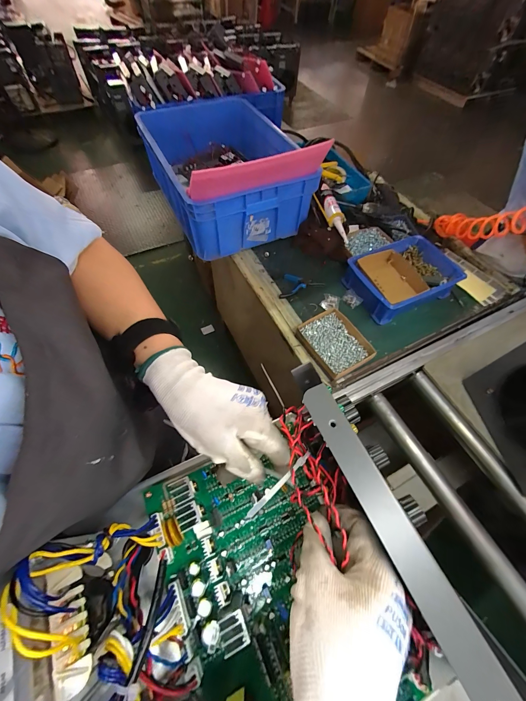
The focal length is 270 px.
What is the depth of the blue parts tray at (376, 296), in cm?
84.3
